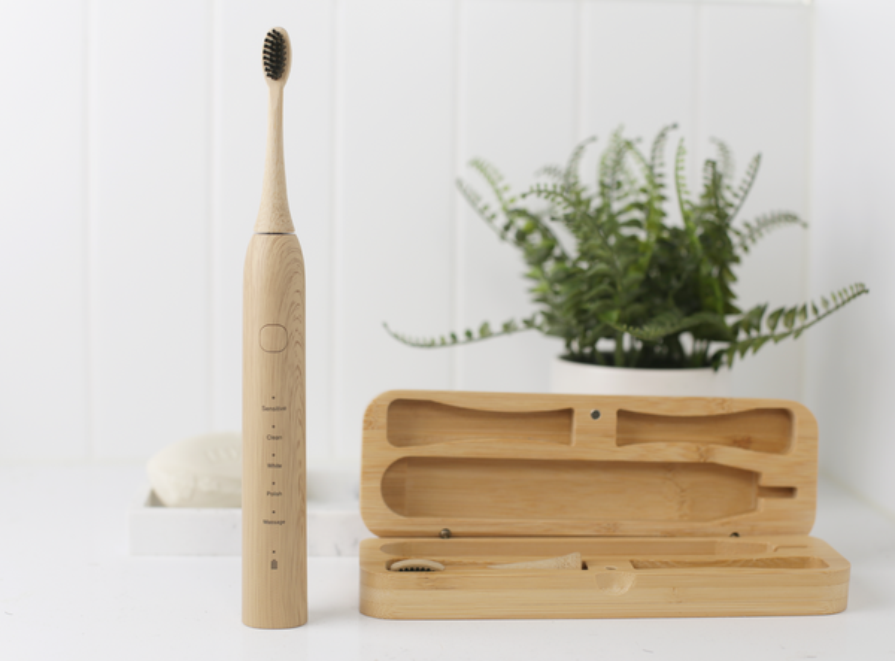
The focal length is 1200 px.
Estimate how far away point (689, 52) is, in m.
0.767
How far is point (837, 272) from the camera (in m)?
0.734
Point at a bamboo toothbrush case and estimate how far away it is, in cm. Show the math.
Location: (594, 503)
Edge pixels: (361, 499), (813, 517)
Apparent size = √((813 - 361)² + (517 - 499)²) = 452 px
Physical size ≈ 22.1 cm
Depth = focal length × physical size / apparent size = 1200 × 22.1 / 452 = 58.7 cm
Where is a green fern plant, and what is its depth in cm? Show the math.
Location: (636, 260)
Edge pixels: (461, 193), (864, 291)
Apparent size = √((864 - 461)² + (291 - 193)²) = 415 px
Physical size ≈ 22.9 cm
Depth = focal length × physical size / apparent size = 1200 × 22.9 / 415 = 66.2 cm
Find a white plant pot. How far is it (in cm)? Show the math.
Location: (637, 381)
Edge pixels: (551, 378), (730, 384)
Apparent size = √((730 - 551)² + (384 - 378)²) = 179 px
Physical size ≈ 9.6 cm
Depth = focal length × physical size / apparent size = 1200 × 9.6 / 179 = 64.4 cm
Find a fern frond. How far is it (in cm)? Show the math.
Location: (469, 333)
Edge pixels: (390, 334), (540, 324)
Apparent size = √((540 - 390)² + (334 - 324)²) = 150 px
Physical size ≈ 8.6 cm
Depth = focal length × physical size / apparent size = 1200 × 8.6 / 150 = 68.8 cm
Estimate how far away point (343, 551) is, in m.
0.608
